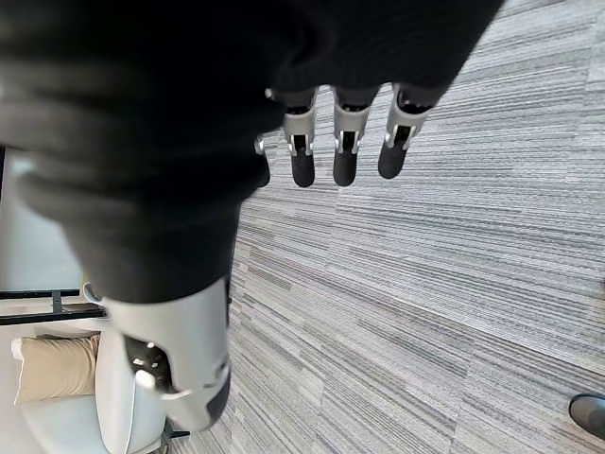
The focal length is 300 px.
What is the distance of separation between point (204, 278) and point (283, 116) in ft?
0.13

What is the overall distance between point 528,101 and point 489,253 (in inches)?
11.38

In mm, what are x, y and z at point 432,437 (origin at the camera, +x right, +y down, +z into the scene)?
(302, 418, 630)

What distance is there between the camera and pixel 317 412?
34.84 inches

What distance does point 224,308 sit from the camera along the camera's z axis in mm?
78

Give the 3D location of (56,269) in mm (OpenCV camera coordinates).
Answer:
(-882, 107, 1112)

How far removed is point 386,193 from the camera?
76.3cm

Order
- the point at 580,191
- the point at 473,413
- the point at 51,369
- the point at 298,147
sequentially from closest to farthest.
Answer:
the point at 298,147 < the point at 580,191 < the point at 473,413 < the point at 51,369

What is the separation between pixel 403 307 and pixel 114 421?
1338mm

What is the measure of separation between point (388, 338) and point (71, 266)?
1.17 m

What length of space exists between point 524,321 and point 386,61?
63.6 cm

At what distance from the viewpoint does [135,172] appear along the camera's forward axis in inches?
1.99

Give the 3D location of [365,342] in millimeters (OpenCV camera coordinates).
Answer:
(197, 267, 775)

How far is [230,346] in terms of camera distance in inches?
50.54

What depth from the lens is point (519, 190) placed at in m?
0.55

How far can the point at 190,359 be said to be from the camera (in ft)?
0.24

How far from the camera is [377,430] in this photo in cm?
73.1

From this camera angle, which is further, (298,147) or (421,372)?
(421,372)

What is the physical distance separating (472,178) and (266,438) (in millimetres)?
1049

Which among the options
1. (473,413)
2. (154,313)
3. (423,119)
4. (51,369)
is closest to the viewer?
(154,313)

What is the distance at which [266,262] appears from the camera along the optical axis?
1133 millimetres

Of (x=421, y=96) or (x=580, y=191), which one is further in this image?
(x=580, y=191)

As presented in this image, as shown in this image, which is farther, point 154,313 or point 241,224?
point 241,224
